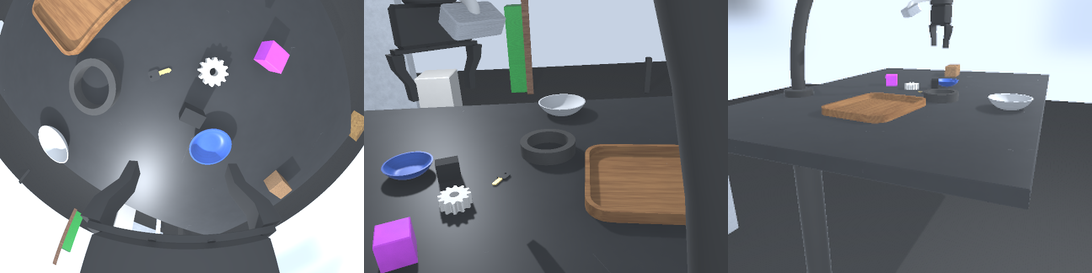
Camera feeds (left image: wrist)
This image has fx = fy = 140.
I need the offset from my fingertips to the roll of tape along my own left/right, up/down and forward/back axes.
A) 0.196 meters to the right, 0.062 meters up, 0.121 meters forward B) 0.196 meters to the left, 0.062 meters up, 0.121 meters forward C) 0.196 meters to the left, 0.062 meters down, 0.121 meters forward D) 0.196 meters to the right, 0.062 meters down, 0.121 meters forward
B) 0.196 meters to the left, 0.062 meters up, 0.121 meters forward
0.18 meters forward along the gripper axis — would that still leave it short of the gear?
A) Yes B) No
B) No
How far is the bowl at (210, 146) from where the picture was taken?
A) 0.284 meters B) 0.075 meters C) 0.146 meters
A) 0.284 meters
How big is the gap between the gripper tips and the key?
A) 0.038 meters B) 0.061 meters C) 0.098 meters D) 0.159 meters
D) 0.159 meters
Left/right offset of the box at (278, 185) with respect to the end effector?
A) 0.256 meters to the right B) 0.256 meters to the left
A) 0.256 meters to the right
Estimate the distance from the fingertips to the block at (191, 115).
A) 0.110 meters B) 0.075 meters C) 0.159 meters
A) 0.110 meters
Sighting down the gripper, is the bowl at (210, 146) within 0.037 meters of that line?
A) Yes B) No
B) No
